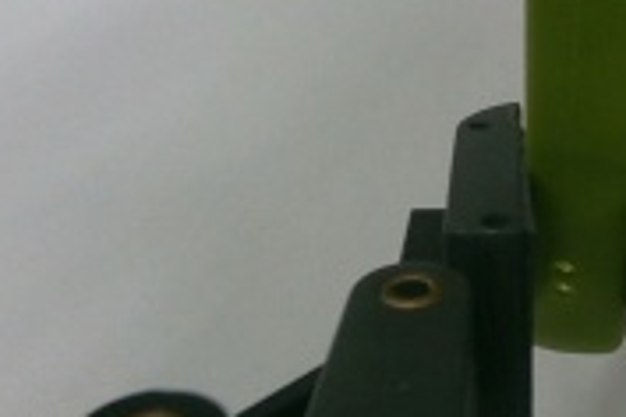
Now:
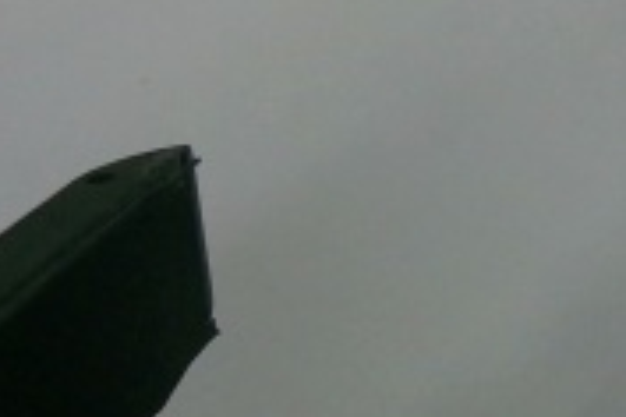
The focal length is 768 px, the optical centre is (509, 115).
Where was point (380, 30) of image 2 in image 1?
out of view
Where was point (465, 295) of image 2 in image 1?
out of view
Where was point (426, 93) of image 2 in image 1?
out of view
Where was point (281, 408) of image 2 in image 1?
out of view
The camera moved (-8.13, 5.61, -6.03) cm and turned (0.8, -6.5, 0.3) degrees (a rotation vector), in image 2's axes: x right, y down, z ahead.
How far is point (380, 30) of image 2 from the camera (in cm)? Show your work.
In image 1: out of view, so can't triangulate
Estimated depth ~ 25.0 cm
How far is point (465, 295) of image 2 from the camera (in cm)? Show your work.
In image 1: out of view, so can't triangulate
Estimated depth ~ 19.1 cm
